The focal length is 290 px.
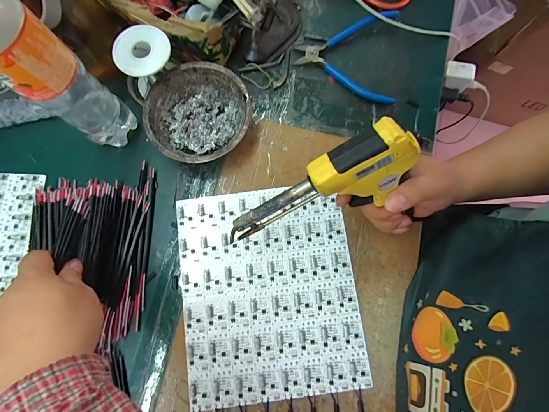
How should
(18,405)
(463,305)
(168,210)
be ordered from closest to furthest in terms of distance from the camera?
(18,405) < (463,305) < (168,210)

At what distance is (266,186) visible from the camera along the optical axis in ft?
1.197

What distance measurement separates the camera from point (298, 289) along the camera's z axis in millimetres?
340

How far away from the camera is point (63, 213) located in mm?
344

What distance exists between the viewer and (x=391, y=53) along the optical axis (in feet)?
1.292

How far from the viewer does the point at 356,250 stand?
347 millimetres

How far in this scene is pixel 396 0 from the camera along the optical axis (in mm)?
404

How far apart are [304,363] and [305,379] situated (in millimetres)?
17

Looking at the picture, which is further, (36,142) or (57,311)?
(36,142)

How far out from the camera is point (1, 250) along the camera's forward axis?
13.85 inches

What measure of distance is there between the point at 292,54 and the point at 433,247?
31.3 centimetres

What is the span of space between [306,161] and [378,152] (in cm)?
15.1

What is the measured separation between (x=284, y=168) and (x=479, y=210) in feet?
0.824

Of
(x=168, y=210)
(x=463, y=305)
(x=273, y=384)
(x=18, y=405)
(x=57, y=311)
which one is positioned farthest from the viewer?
(x=168, y=210)

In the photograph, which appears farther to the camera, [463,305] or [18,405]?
[463,305]

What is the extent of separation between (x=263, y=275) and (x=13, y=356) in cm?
22.2

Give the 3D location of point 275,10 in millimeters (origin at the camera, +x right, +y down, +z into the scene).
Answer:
(2, -273, 400)

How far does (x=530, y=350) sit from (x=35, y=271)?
39.7 centimetres

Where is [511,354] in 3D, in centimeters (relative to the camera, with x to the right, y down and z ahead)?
(18.5, 11.6, 22.3)

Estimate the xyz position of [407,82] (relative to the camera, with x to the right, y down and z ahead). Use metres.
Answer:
(0.180, -0.167, 0.386)

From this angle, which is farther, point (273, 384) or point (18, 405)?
point (273, 384)

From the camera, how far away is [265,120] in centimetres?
38.3

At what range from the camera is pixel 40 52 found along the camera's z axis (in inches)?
9.06
